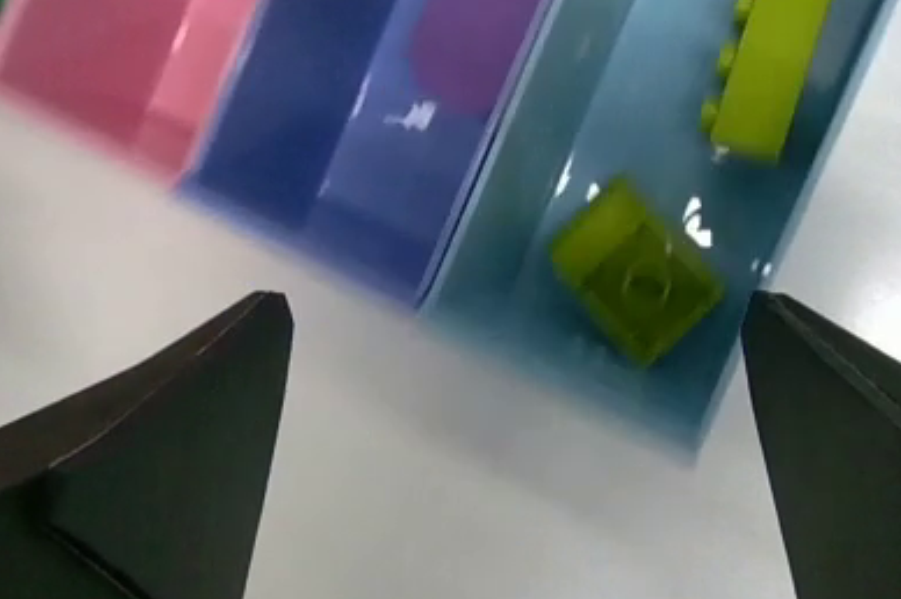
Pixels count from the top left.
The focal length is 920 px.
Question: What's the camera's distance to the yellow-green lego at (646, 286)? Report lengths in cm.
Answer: 26.2 cm

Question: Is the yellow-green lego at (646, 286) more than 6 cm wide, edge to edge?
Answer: no

